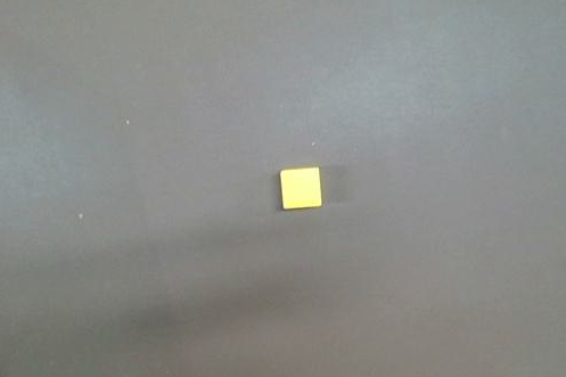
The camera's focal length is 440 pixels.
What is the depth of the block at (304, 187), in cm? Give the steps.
Actual span ≈ 5.0 cm
Opposite edges: (282, 189), (321, 186)
Span in the image = √((321 - 282)² + (189 - 186)²) = 39 px
Depth = focal length · actual span / span in the image = 440 · 5.0 / 39 = 56.4 cm
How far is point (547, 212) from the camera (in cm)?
62.1
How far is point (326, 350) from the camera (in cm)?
66.4
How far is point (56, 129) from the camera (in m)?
0.602
